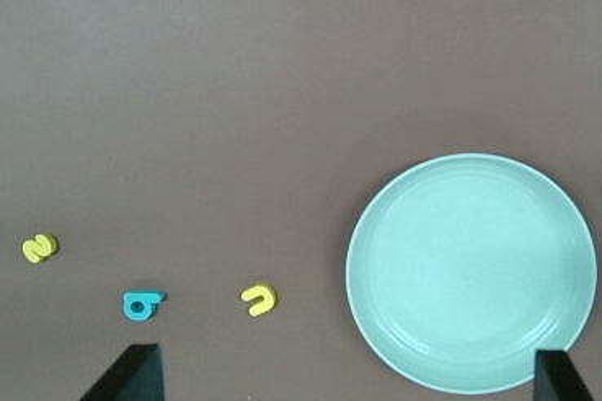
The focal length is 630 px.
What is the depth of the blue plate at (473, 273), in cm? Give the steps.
Real size ≈ 19.7 cm
Edge pixels: (373, 349), (566, 195)
Apparent size = √((566 - 373)² + (349 - 195)²) = 247 px
Depth = focal length · real size / apparent size = 630 · 19.7 / 247 = 50.2 cm
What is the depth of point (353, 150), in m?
0.51
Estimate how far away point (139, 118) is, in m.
0.52
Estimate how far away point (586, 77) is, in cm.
50.3
